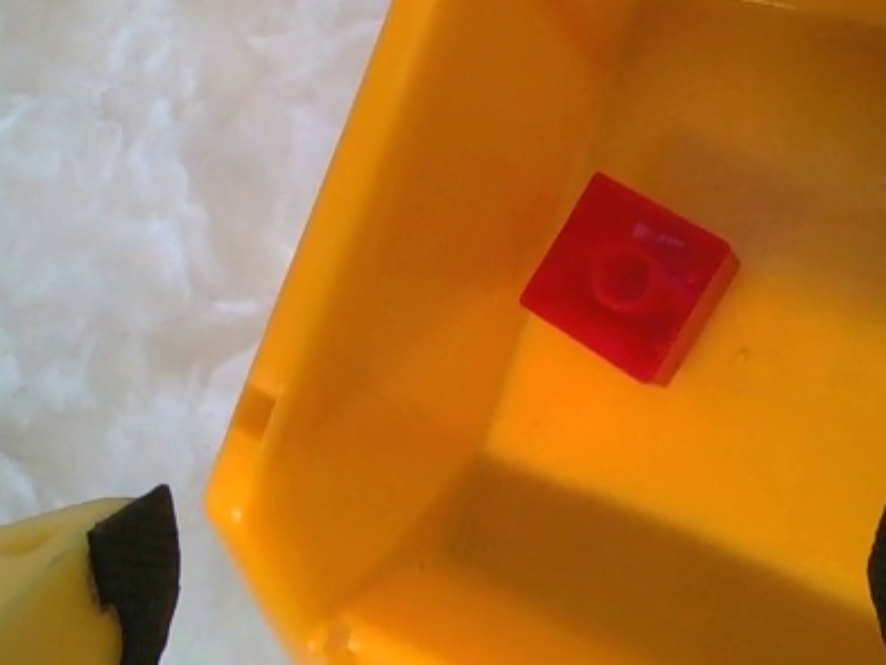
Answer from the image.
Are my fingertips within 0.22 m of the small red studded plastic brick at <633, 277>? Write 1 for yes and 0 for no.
1

